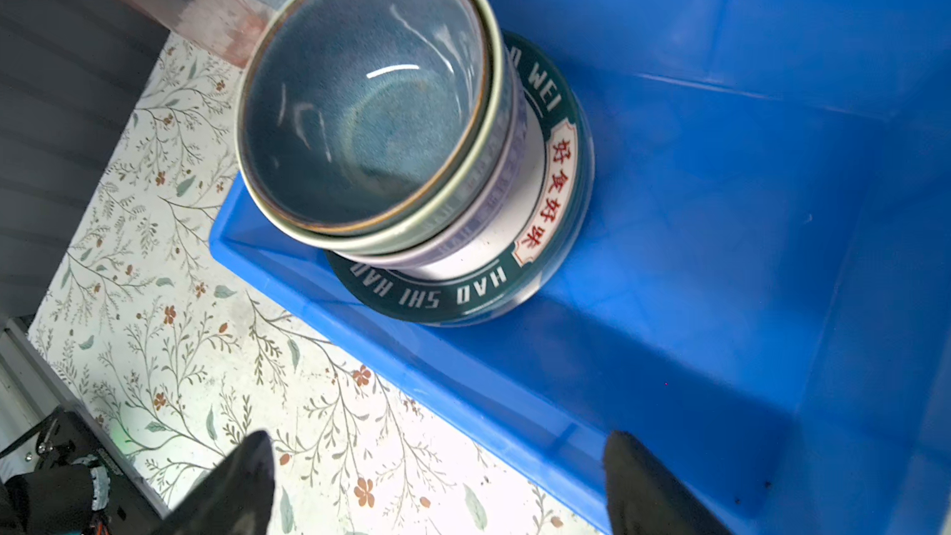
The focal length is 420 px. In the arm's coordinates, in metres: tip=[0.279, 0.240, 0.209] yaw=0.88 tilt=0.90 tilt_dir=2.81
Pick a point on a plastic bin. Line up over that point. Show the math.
Plastic bin: pixel (771, 175)
Spot straight below the gripper: (562, 408)
Gap right in the picture ≈ 0.131 m
Gap up in the picture ≈ 0.118 m
Picture right, in the arm's axes = (cos(yaw), sin(yaw)) = (cos(0.88), sin(0.88)) = (0.637, 0.771)
Picture up, in the arm's axes = (-sin(yaw), cos(yaw)) = (-0.771, 0.637)
Move = gap right * picture right + gap up * picture up = 0.131 * (0.637, 0.771) + 0.118 * (-0.771, 0.637) = (-0.008, 0.176) m
Goal = tip + move = (0.279, 0.240) + (-0.008, 0.176) = (0.271, 0.416) m
Length of the move = sqrt((-0.008)^2 + 0.176^2) = 0.176 m
Lined up already (within 0.02 m)? 0.176 >= 0.02, so no
